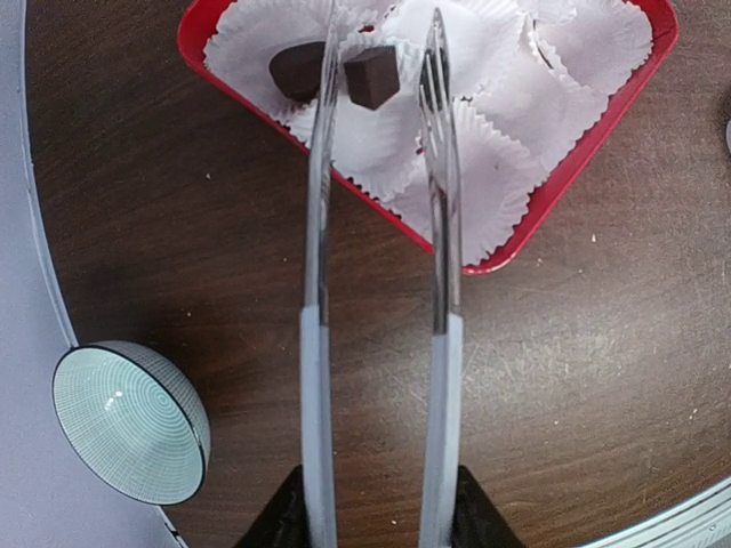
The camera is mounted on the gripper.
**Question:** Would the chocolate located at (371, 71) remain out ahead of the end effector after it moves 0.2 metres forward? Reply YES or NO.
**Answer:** NO.

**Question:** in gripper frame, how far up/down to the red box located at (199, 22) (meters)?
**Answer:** up 0.143

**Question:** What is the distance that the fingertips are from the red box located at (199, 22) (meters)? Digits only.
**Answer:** 0.202

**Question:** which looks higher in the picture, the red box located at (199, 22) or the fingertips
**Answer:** The red box located at (199, 22).

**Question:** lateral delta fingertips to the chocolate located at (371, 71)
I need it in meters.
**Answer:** left 0.004

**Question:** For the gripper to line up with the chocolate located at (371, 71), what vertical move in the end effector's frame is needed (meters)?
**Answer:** up 0.111

